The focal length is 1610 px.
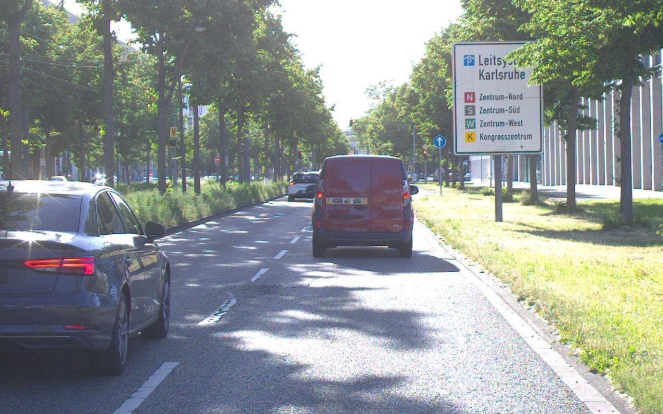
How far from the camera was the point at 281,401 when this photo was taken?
10.5 meters

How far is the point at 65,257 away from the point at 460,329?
5.47 meters

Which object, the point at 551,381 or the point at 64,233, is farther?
the point at 551,381

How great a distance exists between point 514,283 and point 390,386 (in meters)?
8.96

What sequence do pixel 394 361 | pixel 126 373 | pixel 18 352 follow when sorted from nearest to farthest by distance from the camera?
pixel 18 352 < pixel 126 373 < pixel 394 361

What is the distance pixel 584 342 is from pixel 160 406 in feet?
14.4

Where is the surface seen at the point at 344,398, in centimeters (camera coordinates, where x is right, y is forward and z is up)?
(9, 1059, -125)

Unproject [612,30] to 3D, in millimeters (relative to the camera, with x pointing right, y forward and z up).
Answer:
(6109, 34866, 3828)

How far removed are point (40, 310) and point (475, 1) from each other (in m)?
47.6

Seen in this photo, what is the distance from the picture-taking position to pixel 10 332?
33.2ft

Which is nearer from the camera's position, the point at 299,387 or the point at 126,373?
the point at 299,387

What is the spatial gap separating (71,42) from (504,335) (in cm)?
6711

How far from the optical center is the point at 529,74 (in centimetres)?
4269

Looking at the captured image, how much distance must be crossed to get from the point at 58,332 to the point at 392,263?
15336 mm

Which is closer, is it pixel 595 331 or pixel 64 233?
pixel 64 233

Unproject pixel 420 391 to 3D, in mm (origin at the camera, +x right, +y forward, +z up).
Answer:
(601, 10907, -1240)

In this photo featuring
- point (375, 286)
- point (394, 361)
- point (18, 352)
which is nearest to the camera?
point (18, 352)

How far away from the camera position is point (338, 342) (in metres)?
13.8

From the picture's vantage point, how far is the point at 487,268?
23410 millimetres

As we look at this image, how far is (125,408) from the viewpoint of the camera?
10.1 m

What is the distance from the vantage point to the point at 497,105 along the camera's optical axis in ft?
140

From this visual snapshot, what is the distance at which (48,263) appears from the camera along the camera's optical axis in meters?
10.3

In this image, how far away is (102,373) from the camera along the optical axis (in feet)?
35.2
